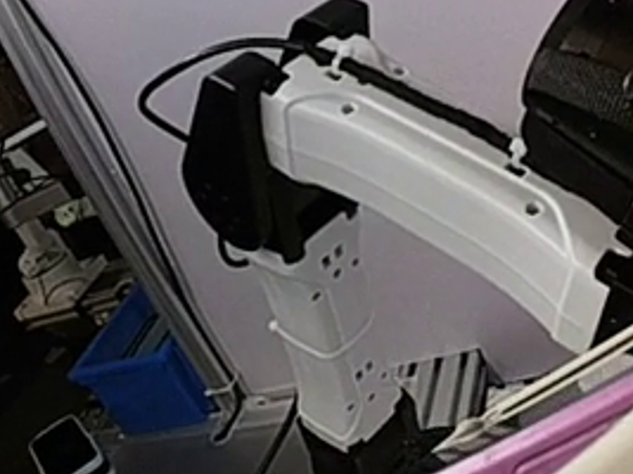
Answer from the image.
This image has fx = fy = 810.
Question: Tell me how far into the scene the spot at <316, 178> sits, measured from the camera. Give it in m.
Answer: 0.363 m

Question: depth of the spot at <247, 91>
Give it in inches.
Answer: 14.0 in

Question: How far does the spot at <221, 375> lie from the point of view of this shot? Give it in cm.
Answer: 93.1 cm

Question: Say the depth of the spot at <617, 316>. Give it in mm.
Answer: 268 mm

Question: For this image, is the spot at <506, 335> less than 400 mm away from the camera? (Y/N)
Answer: N

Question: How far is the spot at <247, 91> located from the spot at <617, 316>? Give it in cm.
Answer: 18.6 cm

